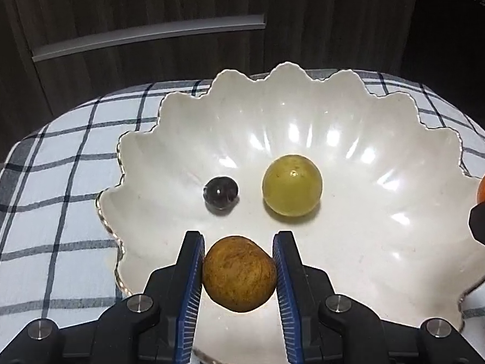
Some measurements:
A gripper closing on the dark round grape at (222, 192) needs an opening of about 3 cm.
